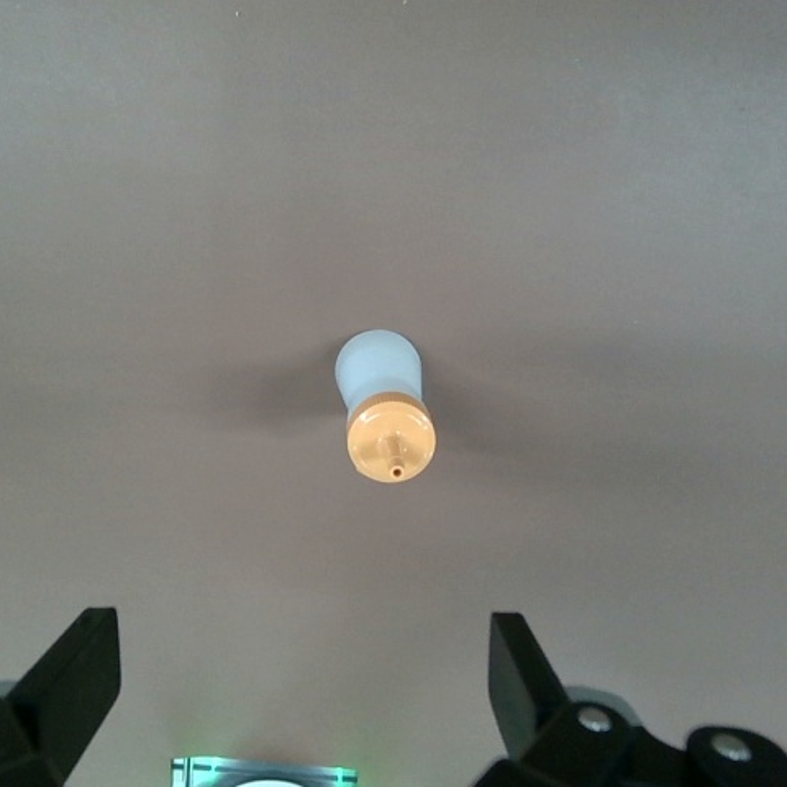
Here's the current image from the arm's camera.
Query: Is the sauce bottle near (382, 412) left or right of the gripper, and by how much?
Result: Right: 31 millimetres.
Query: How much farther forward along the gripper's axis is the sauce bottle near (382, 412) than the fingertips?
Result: 216 millimetres.
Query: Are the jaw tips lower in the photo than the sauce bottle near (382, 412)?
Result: Yes.
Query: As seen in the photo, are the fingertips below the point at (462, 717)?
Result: No.
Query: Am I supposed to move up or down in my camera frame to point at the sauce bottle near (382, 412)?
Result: Up.
